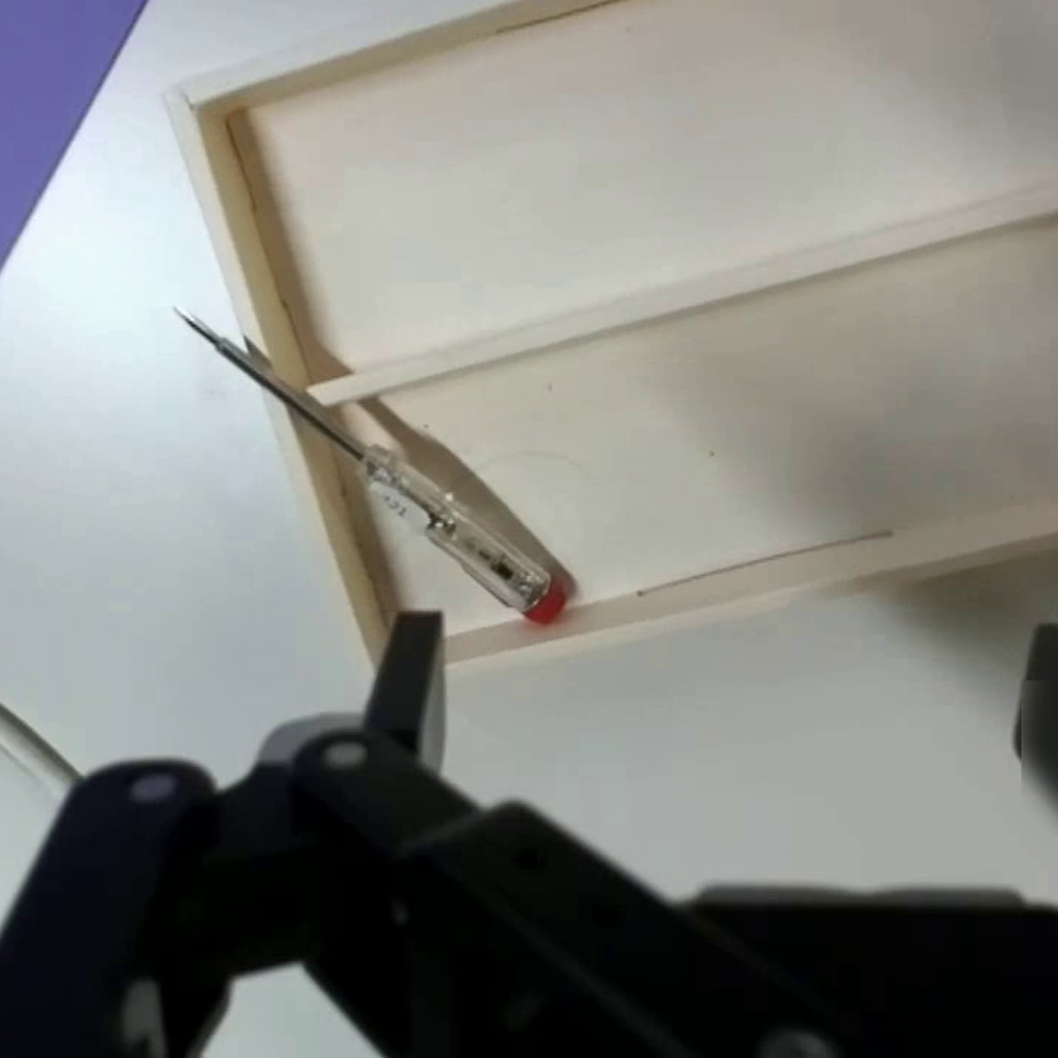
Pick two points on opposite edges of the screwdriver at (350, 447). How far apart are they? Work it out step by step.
True span ≈ 14.0 cm
Opposite edges: (175, 309), (559, 613)
Span in pixels = √((559 - 175)² + (613 - 309)²) = 490 px
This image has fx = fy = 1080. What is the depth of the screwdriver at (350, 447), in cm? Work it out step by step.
Distance = focal length × true span / span in pixels = 1080 × 14.0 / 490 = 30.9 cm
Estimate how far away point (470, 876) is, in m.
0.089
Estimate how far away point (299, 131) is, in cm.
30.7
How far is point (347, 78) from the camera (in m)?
0.301
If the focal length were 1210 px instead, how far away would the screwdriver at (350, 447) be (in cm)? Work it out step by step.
Distance = focal length × true span / span in pixels = 1210 × 14.0 / 490 = 34.6 cm
